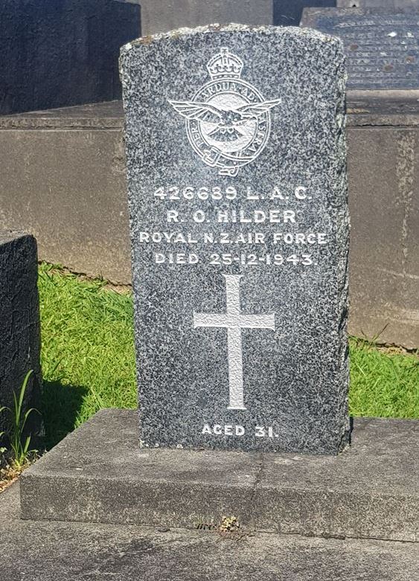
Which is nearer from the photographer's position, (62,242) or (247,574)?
(247,574)

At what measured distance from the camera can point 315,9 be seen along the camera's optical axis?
8.12 meters

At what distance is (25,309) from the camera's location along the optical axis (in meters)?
4.04

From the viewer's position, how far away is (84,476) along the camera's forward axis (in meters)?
3.38

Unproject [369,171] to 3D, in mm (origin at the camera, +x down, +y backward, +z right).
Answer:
(-648, -5496, 870)

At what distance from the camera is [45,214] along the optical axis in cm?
627

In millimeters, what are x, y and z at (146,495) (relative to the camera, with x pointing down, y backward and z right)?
(679, -3342, -207)

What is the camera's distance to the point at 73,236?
625cm

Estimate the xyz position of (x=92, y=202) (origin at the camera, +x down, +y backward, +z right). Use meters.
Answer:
(-0.54, -6.17, -0.71)

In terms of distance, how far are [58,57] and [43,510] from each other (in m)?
4.46

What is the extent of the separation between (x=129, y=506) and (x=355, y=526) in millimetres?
745

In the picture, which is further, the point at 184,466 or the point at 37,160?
the point at 37,160

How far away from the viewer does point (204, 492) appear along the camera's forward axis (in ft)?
10.8

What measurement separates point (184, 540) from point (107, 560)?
27 cm

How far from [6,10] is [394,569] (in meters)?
4.70

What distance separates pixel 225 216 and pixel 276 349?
1.63 ft

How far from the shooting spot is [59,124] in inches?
241

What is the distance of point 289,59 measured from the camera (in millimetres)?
3307

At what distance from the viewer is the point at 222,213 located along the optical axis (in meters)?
3.47

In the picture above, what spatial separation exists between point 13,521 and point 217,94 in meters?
1.61

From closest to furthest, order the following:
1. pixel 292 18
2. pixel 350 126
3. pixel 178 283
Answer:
pixel 178 283 < pixel 350 126 < pixel 292 18

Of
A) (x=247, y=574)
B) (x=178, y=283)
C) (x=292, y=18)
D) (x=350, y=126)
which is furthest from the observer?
(x=292, y=18)

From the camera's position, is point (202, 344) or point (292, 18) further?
point (292, 18)
